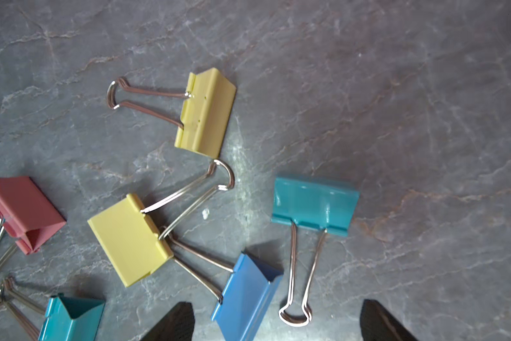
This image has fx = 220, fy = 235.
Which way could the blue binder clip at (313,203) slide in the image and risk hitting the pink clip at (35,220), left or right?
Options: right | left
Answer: left
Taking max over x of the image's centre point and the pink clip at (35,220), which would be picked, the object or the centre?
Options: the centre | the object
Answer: the centre
